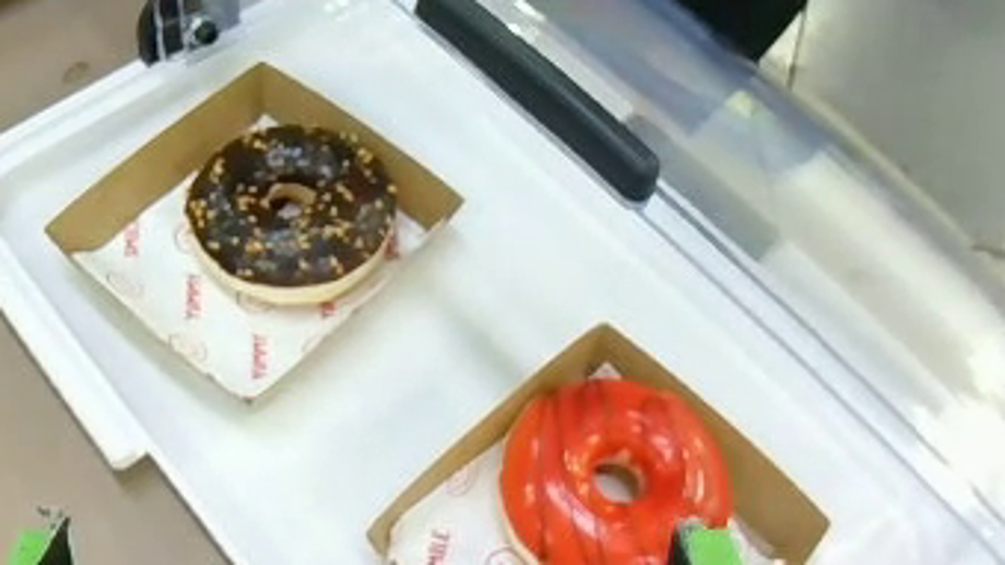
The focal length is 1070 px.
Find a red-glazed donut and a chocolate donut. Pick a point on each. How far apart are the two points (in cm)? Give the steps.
Red-glazed donut: at (595, 542), depth ≈ 38.6 cm
Chocolate donut: at (294, 205), depth ≈ 47.9 cm
Difference across the image ≈ 17.6 cm
Depth difference = 47.9 - 38.6 = 9.3 cm
Total distance = √(difference across the image² + depth difference²) = √(17.6² + 9.3²) = 19.9 cm
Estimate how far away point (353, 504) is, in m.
0.427
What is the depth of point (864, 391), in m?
0.264
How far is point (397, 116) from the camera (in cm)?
54.3
